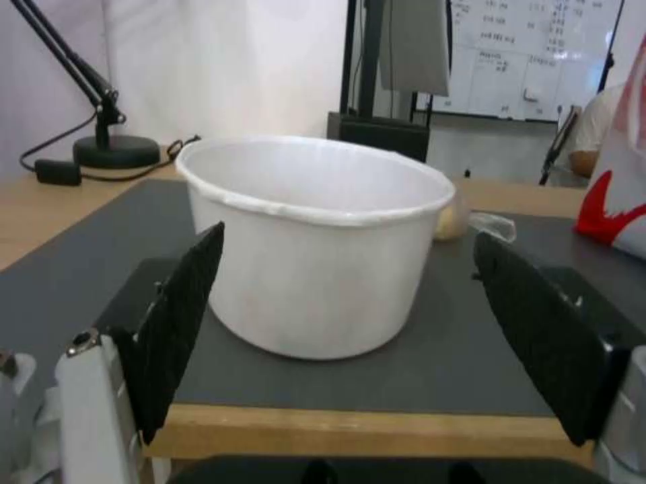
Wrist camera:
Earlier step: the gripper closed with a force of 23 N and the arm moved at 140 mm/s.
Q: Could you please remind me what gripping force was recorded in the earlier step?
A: It was 23 N.
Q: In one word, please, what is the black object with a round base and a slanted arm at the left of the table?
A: Lamp
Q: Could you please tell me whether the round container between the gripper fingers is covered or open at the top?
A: It is open at the top, with no lid on it.
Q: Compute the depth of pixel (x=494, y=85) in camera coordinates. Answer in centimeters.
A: Depth: 267.7 cm.
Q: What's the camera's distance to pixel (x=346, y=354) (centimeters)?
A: About 24.7 cm.
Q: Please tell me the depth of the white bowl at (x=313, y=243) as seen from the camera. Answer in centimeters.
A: Estimated at 20.5 cm.
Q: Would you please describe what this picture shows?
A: A white bowl stands on a dark grey mat on a wooden table between two black gripper fingers, with a black lamp, a red and white bag and a whiteboard behind it.
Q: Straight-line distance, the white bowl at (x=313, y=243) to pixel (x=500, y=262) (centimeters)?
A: I'd say 11.9 cm.
